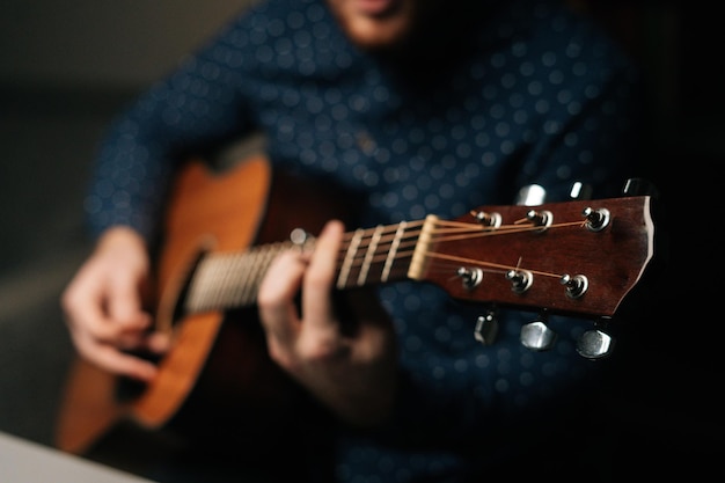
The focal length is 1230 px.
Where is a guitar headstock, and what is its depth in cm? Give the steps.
Pixel: (541, 254)
Edges: (411, 263), (652, 249)
Size in pixels = √((652 − 411)² + (263 − 249)²) = 241 px
Actual size ≈ 15.9 cm
Depth = focal length × actual size ÷ size in pixels = 1230 × 15.9 ÷ 241 = 81.1 cm
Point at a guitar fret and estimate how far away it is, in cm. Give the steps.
Pixel: (349, 258)
Edges: (339, 287), (360, 228)
Size in pixels = √((360 − 339)² + (287 − 228)²) = 63 px
Actual size ≈ 4.9 cm
Depth = focal length × actual size ÷ size in pixels = 1230 × 4.9 ÷ 63 = 95.7 cm
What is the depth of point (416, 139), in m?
1.122
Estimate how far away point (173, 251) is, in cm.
128.8
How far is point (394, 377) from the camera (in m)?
1.032
